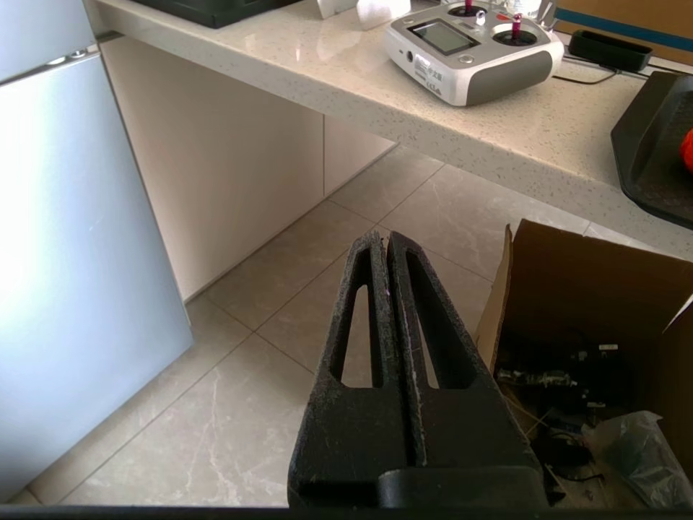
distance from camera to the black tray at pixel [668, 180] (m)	0.418
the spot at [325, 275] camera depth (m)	1.432
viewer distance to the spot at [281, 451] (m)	1.053
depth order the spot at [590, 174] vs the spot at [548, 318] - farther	spot at [548, 318]
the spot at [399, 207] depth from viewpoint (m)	1.665
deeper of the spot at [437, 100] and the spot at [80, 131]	spot at [80, 131]
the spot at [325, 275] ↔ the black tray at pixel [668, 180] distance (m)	1.080
